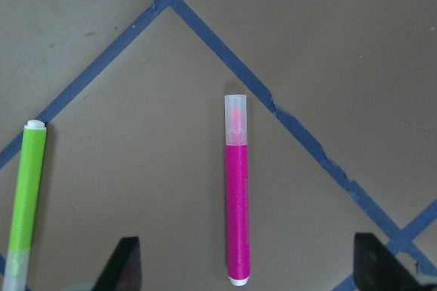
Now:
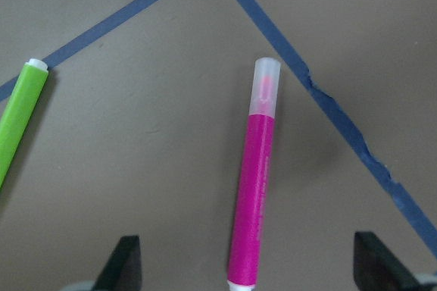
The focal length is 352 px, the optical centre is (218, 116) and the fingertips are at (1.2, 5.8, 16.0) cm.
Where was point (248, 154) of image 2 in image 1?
[230, 178]
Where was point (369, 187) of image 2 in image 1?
[331, 187]
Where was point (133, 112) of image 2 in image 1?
[128, 152]
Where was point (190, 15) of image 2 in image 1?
[160, 56]
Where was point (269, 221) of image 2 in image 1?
[254, 225]
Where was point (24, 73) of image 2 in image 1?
[26, 135]
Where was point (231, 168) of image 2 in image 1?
[217, 188]
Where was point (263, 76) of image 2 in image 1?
[233, 110]
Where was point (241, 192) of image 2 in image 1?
[229, 208]
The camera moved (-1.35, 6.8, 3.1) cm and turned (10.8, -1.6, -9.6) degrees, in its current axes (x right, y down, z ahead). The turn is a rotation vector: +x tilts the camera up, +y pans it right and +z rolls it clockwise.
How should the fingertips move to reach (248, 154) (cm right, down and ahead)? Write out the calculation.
Same point in image 1: (230, 178)
Lens distortion: small
Corrected for the turn = (230, 178) rotated by (-10.8, 1.6, 9.6) degrees = (224, 251)
Parallax in y = 251 - 154 = 97 px
Pixels from centre = 251 - 116 = 135 px
Depth = (focal length * move down - pixels from centre * move ahead) / parallax = (352 * 6.8 - 135 * 3.1) / 97 = (2393.6 - 418.5) / 97 = 1975.1 / 97 = 20.4 cm
Right of the camera = (x - centre x) * depth / focal length = (248 - 218) * 20.4 / 352 = 1.7 cm
Down from the camera = (y - centre y) * depth / focal length = (154 - 116) * 20.4 / 352 = 2.2 cm
From the fingertips = (right, down, depth) - fingertips = (1.7, 2.2, 20.4) - (1.2, 5.8, 16.0) = (0.5, -3.6, 4.4) cm
Between the fingers? no
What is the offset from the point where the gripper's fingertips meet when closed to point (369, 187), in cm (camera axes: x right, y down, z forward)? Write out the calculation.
Same point in image 1: (331, 187)
Lens distortion: small
Corrected for the turn = (331, 187) rotated by (-10.8, 1.6, 9.6) degrees = (329, 281)
Parallax in y = 281 - 187 = 94 px
Pixels from centre = 281 - 116 = 165 px
Depth = (focal length * move down - pixels from centre * move ahead) / parallax = (352 * 6.8 - 165 * 3.1) / 94 = (2393.6 - 511.5) / 94 = 1882.1 / 94 = 20.0 cm
Right of the camera = (x - centre x) * depth / focal length = (369 - 218) * 20.0 / 352 = 8.6 cm
Down from the camera = (y - centre y) * depth / focal length = (187 - 116) * 20.0 / 352 = 4.0 cm
From the fingertips = (right, down, depth) - fingertips = (8.6, 4.0, 20.0) - (1.2, 5.8, 16.0) = (7.4, -1.8, 4.0) cm
Between the fingers? no
